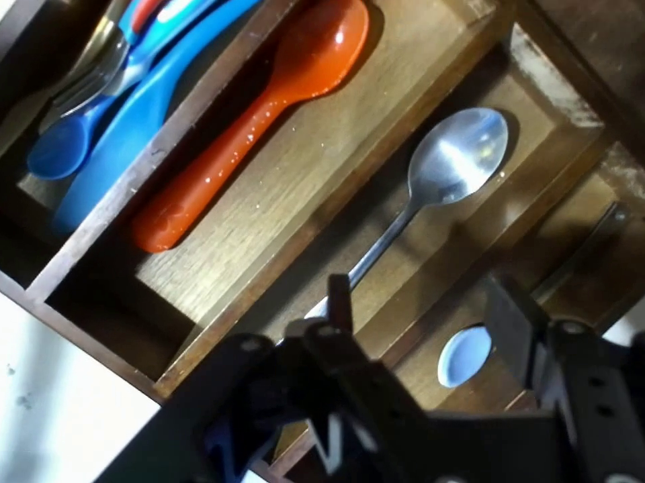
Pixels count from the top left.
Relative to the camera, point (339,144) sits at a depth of 25 cm.
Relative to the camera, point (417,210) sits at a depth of 26 cm.
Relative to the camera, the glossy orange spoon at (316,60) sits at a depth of 23 cm.
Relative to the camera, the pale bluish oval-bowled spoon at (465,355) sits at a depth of 28 cm.
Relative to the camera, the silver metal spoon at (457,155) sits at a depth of 25 cm.
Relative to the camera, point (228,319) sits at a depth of 23 cm.
